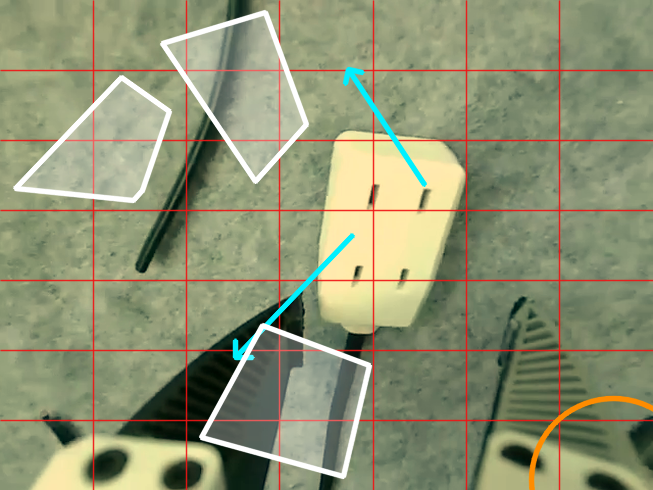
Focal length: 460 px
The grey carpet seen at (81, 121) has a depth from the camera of 4.5 in.
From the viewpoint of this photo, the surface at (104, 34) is 4.1 in away.
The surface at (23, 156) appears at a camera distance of 4.6 in.
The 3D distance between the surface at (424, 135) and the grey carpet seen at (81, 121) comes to 3.4 in.
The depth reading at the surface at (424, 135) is 4.7 in.
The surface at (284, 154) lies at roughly 4.7 in from the camera.
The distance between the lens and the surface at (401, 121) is 4.6 in.
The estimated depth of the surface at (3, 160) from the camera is 4.6 in.
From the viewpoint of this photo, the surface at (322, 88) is 4.5 in away.
